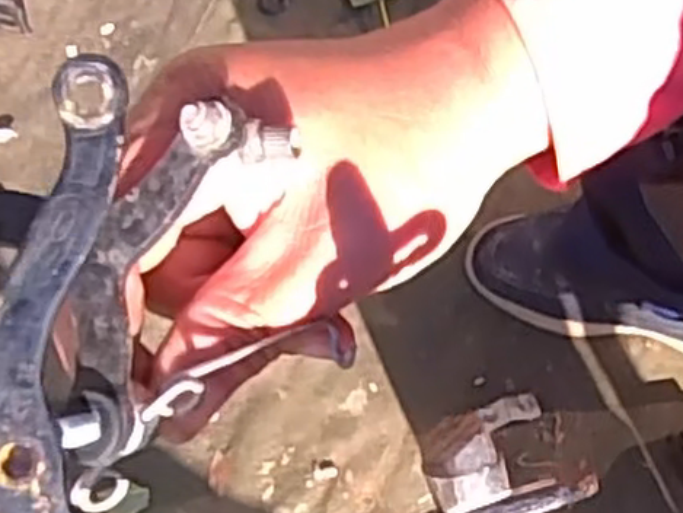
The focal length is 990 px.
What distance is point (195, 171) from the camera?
0.709 feet

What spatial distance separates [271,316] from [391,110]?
56mm

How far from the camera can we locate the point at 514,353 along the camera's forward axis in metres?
0.793

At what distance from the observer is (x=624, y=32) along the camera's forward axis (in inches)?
10.15

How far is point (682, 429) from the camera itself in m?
0.741

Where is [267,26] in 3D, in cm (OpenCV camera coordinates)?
(-6.8, -22.4, 95.9)

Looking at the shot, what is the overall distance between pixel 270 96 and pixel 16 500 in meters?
0.101

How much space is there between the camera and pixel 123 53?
100.6cm

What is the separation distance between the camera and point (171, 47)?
98.5cm

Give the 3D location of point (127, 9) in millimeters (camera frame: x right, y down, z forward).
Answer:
(-212, -252, 1017)

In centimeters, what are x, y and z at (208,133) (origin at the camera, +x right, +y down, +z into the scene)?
(-2.7, -2.6, 21.2)

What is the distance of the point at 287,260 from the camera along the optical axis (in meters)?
0.235

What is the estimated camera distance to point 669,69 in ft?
0.862

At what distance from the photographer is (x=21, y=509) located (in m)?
0.195

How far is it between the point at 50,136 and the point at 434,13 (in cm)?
80.2
